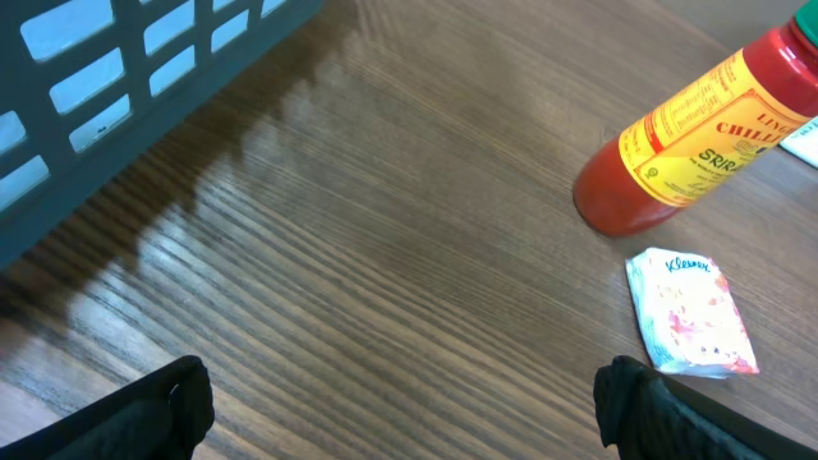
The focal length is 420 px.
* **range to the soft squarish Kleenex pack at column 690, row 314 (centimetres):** 24
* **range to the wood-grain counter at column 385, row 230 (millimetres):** 229
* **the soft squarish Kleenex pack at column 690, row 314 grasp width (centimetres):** 6
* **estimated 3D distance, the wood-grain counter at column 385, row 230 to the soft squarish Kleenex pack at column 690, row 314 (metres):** 0.18
